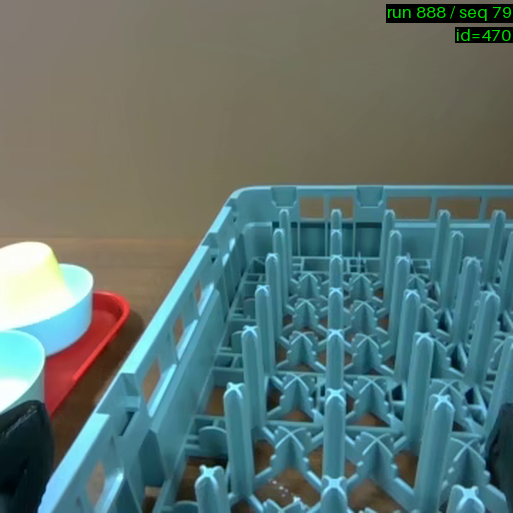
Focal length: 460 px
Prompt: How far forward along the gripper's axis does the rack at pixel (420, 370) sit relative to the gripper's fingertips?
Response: 0.152 m or so.

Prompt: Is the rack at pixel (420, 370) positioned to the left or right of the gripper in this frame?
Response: Right for the rack at pixel (420, 370).

